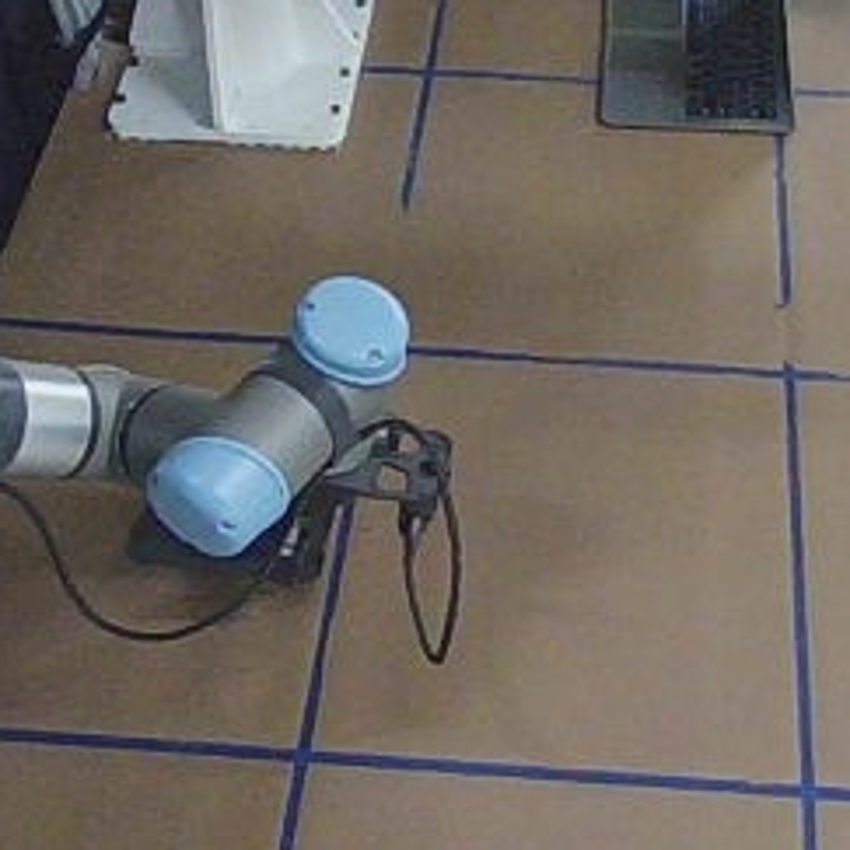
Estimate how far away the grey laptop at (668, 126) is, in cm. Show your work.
Real span: about 14.5 cm
Opposite edges: (603, 124), (732, 127)
Span in the image = sqrt((732 - 603)^2 + (127 - 124)^2) = 129 px
Focal length: about 1290 px
Depth = focal length * real span / span in the image = 1290 * 14.5 / 129 = 145.0 cm
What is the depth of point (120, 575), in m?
1.118
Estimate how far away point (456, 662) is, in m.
1.069
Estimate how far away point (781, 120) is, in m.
1.436
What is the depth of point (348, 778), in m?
1.012
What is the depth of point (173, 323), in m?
1.271
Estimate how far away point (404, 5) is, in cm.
155.7
